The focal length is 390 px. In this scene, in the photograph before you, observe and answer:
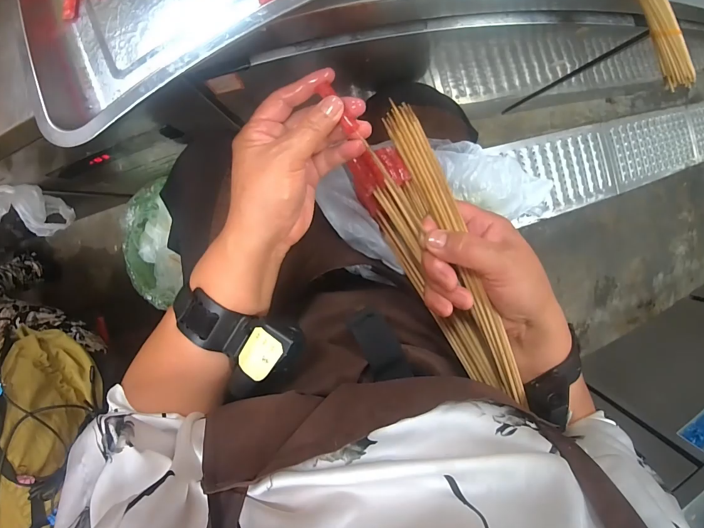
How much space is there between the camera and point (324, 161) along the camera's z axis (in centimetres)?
28.5

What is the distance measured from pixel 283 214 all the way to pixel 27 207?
0.426 metres

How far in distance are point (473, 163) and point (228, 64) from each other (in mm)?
248

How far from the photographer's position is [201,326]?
256mm

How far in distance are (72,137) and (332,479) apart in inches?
9.70

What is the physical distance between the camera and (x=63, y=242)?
3.153 ft

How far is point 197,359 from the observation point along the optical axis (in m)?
0.267

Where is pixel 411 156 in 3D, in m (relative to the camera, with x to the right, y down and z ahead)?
(0.043, -0.076, 0.267)

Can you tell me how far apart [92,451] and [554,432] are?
306 millimetres

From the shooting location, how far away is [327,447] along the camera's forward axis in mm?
188

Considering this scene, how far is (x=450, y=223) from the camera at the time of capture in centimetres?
26.7

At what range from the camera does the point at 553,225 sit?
3.523ft

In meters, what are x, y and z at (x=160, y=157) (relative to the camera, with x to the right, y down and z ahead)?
(-0.363, -0.199, 0.649)

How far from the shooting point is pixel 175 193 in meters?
0.501

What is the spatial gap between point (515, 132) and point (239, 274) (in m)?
1.027

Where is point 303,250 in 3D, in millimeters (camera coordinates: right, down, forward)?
(-46, -13, 364)

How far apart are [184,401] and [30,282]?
0.983 meters

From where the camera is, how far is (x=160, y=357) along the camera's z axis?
0.263 metres
